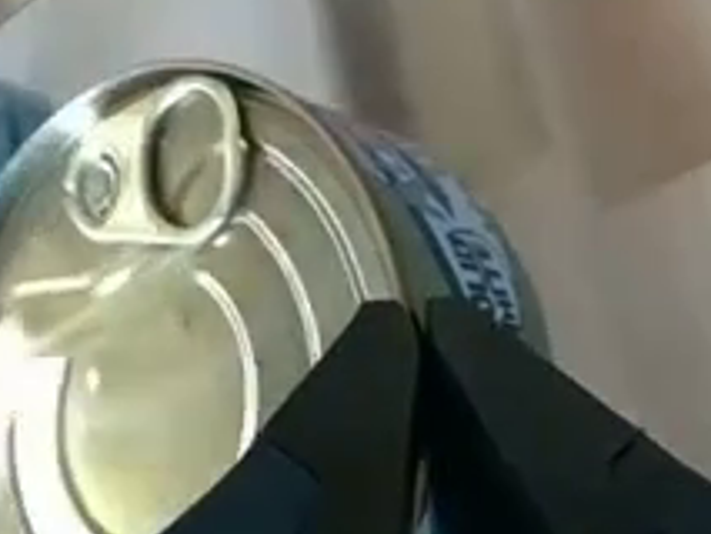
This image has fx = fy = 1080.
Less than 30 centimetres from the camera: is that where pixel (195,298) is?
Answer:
yes
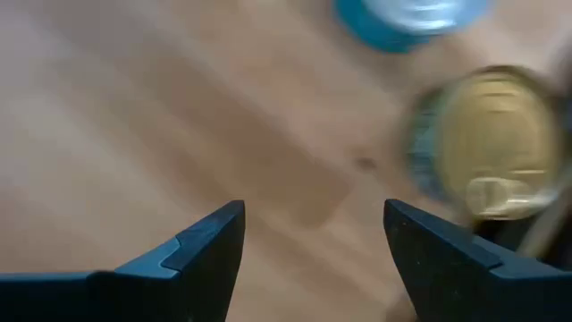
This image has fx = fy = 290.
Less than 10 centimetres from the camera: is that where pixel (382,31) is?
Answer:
no
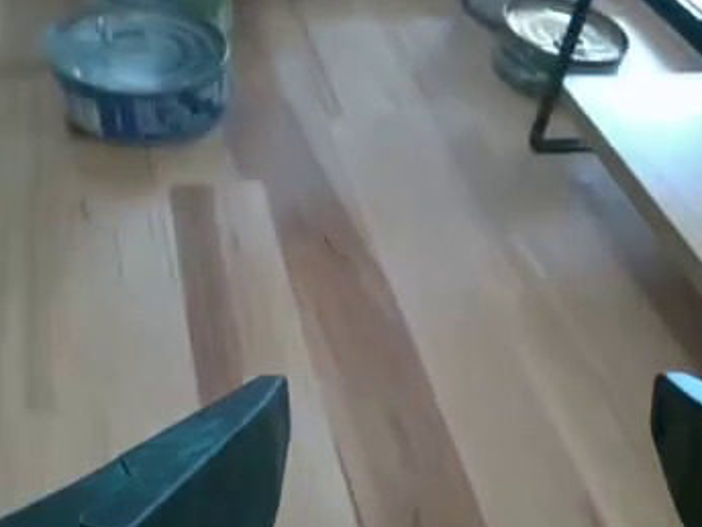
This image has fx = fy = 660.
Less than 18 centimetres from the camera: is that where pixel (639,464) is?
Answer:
no
